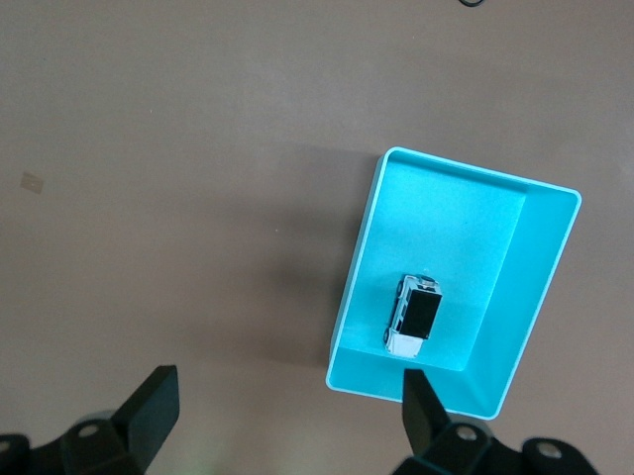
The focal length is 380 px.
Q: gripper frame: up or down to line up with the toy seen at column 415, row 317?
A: down
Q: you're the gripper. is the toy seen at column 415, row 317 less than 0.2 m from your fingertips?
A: no
